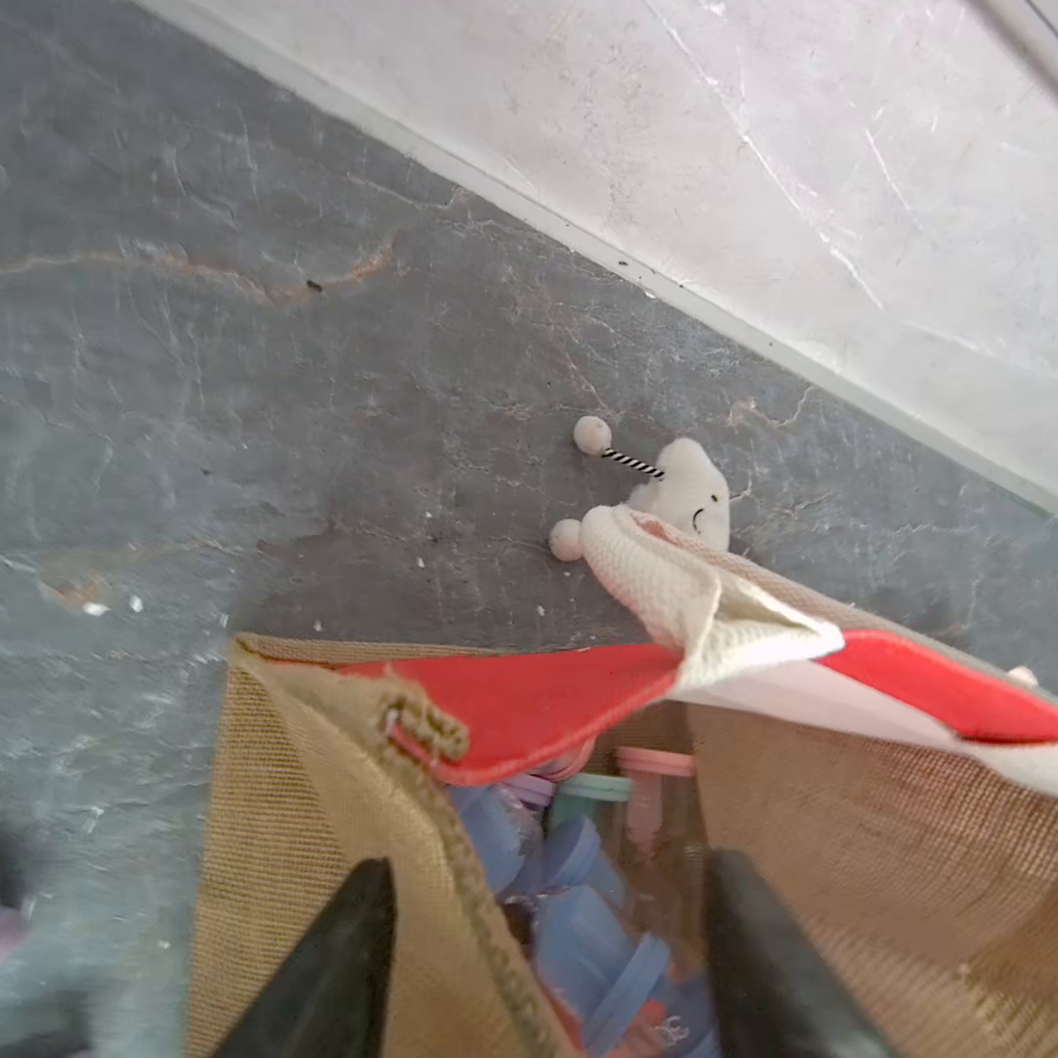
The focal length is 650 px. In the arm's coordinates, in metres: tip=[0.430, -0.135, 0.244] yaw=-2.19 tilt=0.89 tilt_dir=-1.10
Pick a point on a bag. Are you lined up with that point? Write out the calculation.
Bag: pixel (986, 849)
Going straight down, the gripper lands at: (290, 796)
Error right in the image ≈ 0.161 m
Error up in the image ≈ -0.008 m
Image right, in the arm's axes = (cos(yaw), sin(yaw)) = (cos(-2.19), sin(-2.19)) = (-0.580, -0.814)
Image up, in the arm's axes = (-sin(yaw), cos(yaw)) = (0.814, -0.580)
Move = error right × image right + error up × image up = 0.161 × (-0.580, -0.814) + (-0.008) × (0.814, -0.580) = (-0.100, -0.126) m
Target = tip + move = (0.430, -0.135) + (-0.100, -0.126) = (0.330, -0.261) m
Distance to move = √((-0.100)² + (-0.126)²) = 0.161 m
Lined up (within 0.02 m)? 0.161 ≥ 0.02, so no
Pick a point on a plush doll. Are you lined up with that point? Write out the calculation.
Plush doll: pixel (682, 495)
Going straight down, the gripper lands at: (290, 796)
Error right in the image ≈ 0.189 m
Error up in the image ≈ 0.148 m
Image right, in the arm's axes = (cos(yaw), sin(yaw)) = (cos(-2.19), sin(-2.19)) = (-0.580, -0.814)
Image up, in the arm's axes = (-sin(yaw), cos(yaw)) = (0.814, -0.580)
Move = error right × image right + error up × image up = 0.189 × (-0.580, -0.814) + 0.148 × (0.814, -0.580) = (0.011, -0.240) m
Target = tip + move = (0.430, -0.135) + (0.011, -0.240) = (0.441, -0.375) m
Distance to move = √(0.011² + (-0.240)²) = 0.240 m
Lined up (within 0.02 m)? 0.240 ≥ 0.02, so no
